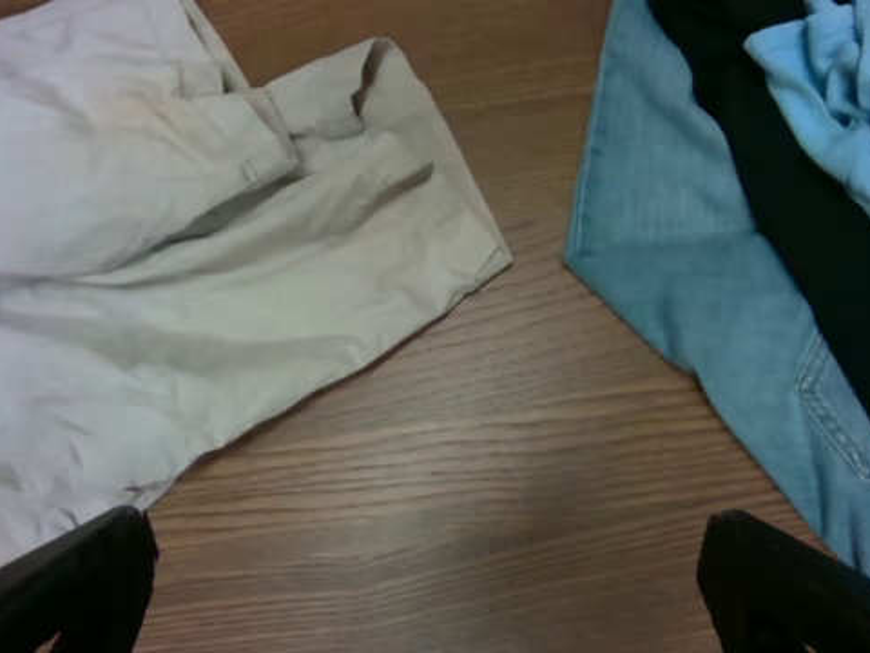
Need depth of the blue garment near x=671, y=254 from the camera. A rough figure will do. Write numbers in words.
thirty-seven centimetres

Estimate the left/right move needed to align the gripper with the blue garment near x=671, y=254. A rough figure will do. Write numbers in words.
right by fifteen centimetres

